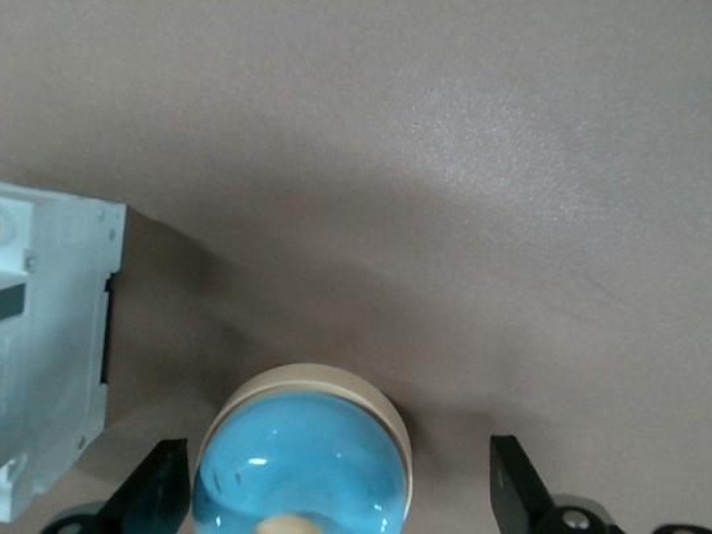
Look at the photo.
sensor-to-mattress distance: No mattress in this image
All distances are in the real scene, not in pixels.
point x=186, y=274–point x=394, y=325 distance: 6.4 centimeters
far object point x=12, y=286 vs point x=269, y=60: Point x=269, y=60
